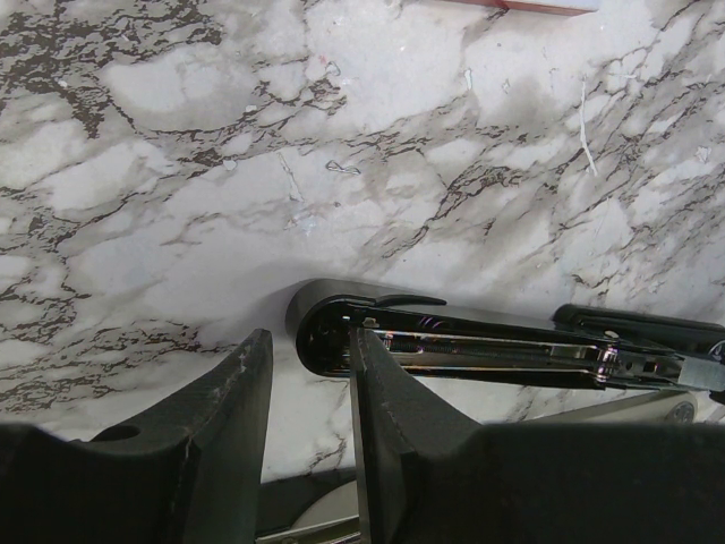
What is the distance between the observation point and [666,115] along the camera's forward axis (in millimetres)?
227

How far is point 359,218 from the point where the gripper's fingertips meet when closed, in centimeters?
4.8

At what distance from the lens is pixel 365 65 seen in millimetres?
157

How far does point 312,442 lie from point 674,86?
0.220 metres

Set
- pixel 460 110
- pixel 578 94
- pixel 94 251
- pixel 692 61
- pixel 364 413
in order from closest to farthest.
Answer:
1. pixel 364 413
2. pixel 94 251
3. pixel 460 110
4. pixel 578 94
5. pixel 692 61

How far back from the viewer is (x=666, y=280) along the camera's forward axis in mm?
265

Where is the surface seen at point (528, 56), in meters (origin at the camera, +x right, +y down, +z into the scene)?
(0.061, -0.080, 0.184)

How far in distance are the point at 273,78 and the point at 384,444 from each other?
11.6 cm

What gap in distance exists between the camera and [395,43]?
0.160 m

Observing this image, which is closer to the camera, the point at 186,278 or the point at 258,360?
the point at 258,360

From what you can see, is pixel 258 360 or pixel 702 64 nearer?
pixel 258 360

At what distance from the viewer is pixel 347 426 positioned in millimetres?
198

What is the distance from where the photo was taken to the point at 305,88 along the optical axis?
5.93 inches

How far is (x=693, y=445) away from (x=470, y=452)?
0.015 meters

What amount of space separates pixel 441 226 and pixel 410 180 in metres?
0.023

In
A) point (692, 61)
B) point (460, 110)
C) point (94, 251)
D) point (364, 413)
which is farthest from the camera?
point (692, 61)

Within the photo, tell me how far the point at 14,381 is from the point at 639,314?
0.259 meters

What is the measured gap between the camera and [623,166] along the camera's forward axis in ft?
0.736

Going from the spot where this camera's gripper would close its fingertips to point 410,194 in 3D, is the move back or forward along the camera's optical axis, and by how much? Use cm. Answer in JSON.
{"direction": "forward", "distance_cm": 3.0}

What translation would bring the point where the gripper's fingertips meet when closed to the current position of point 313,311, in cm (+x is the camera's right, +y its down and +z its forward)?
(-0.1, -0.8, 1.0)

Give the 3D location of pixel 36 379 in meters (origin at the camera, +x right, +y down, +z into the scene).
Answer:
(-0.097, 0.032, 0.139)

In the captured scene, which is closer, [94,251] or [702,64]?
[94,251]

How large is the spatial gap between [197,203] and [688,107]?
0.733 ft

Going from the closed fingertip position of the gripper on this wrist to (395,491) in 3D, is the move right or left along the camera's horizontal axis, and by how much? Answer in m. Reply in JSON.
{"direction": "right", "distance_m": 0.019}

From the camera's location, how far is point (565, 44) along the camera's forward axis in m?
0.190

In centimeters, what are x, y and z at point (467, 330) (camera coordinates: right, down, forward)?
(3.8, 2.1, 18.1)

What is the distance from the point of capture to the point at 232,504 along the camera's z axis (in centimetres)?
8.3
